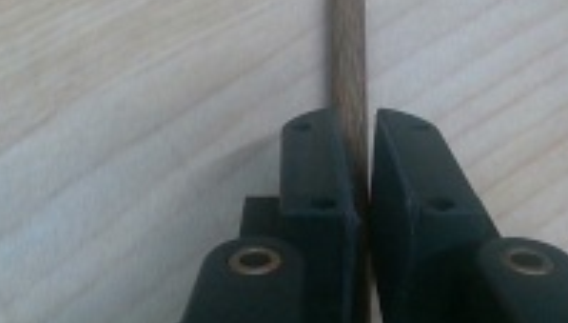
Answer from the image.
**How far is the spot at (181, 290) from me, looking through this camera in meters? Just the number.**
0.106

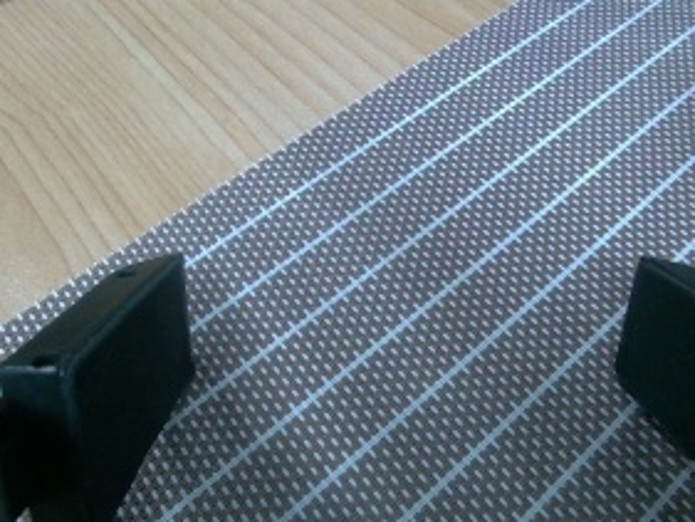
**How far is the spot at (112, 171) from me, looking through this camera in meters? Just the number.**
0.123

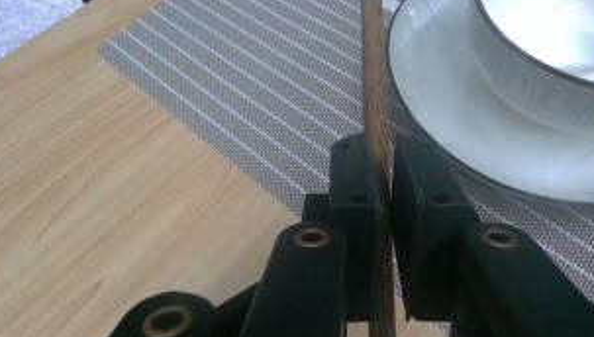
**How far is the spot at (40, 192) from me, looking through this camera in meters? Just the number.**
0.253

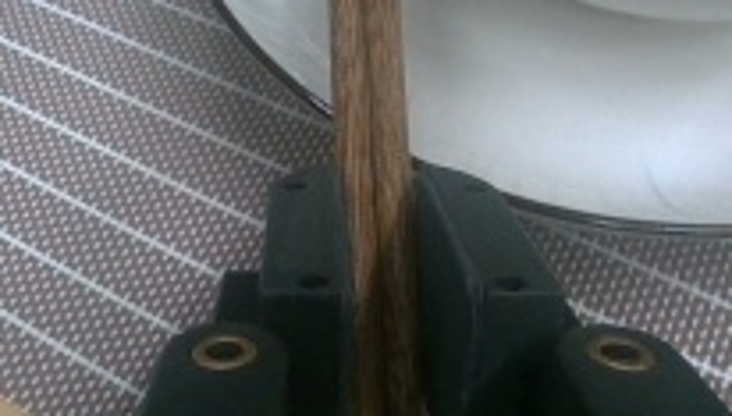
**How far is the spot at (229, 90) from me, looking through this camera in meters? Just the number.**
0.162

